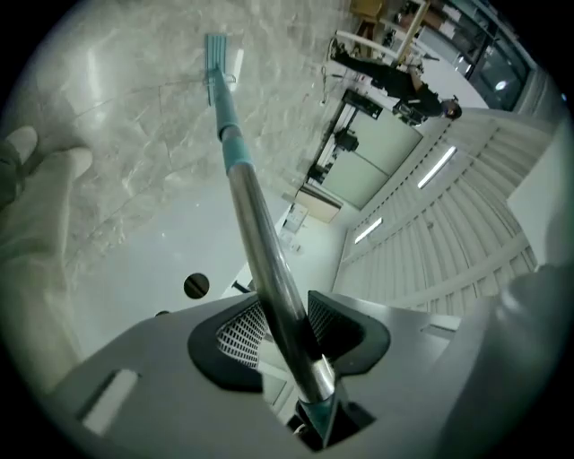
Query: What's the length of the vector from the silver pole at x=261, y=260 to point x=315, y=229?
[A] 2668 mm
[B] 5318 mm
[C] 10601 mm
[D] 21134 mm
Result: B
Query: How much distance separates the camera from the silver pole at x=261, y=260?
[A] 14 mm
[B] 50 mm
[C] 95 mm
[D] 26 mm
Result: C
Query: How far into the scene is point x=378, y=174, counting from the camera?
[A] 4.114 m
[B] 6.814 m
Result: A
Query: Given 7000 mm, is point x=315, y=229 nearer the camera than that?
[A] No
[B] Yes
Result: B
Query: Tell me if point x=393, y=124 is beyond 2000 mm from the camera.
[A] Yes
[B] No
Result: A
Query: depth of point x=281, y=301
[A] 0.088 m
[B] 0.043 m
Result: A
